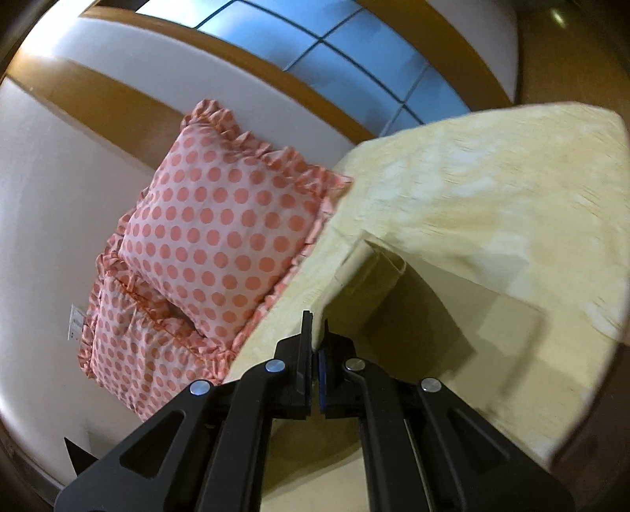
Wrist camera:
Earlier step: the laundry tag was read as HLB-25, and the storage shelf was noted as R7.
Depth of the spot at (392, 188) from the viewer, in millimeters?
About 261 millimeters.
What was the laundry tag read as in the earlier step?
HLB-25
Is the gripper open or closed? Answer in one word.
Closed
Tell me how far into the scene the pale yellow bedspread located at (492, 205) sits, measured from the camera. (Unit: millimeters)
About 126 millimeters.
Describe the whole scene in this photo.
A black gripper is pinching a fold of plain beige cloth over a bed with a pale yellow cover. Two pink polka-dot pillows with ruffled edges rest near a white wall. A window-like panel of bluish panes with a wooden frame is at the top.
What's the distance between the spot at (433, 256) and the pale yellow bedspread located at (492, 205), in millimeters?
About 58 millimeters.
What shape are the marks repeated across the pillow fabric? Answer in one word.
Round
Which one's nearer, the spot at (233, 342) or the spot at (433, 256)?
The spot at (433, 256).
